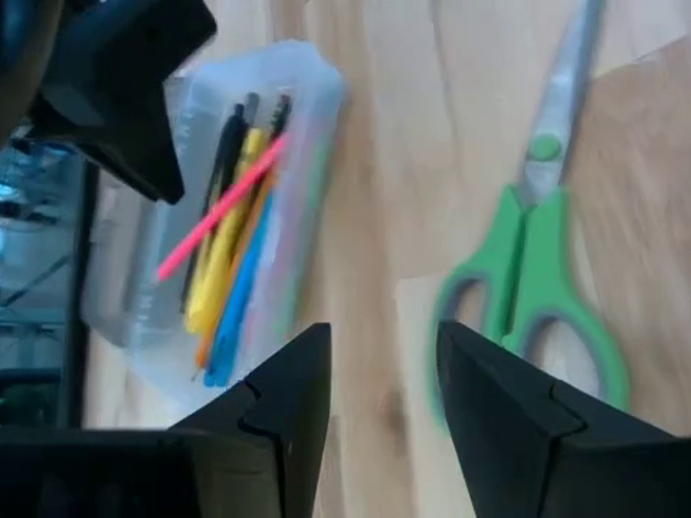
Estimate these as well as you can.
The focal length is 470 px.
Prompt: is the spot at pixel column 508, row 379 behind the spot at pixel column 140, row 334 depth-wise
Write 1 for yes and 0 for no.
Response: 0

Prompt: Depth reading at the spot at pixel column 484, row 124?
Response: About 206 millimetres.

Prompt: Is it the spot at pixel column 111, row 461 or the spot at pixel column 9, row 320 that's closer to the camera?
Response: Pretty sure it's the spot at pixel column 111, row 461.

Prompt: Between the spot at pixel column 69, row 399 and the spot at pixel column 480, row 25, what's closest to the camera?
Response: Going with the spot at pixel column 480, row 25.

